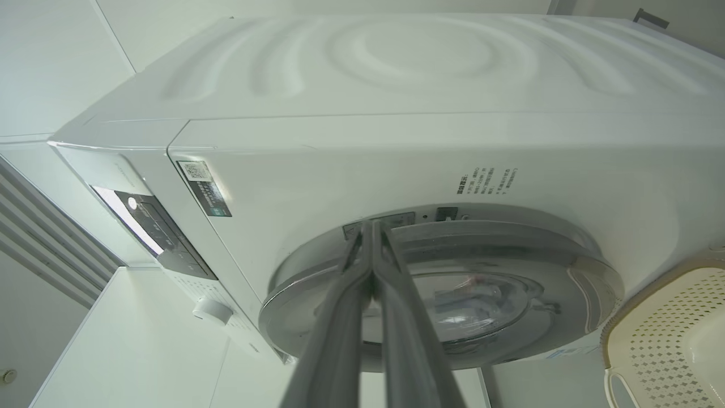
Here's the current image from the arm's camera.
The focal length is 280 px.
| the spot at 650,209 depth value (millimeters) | 222 |
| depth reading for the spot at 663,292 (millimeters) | 314 |
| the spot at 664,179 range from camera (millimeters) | 200 |
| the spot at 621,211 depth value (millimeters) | 223 |
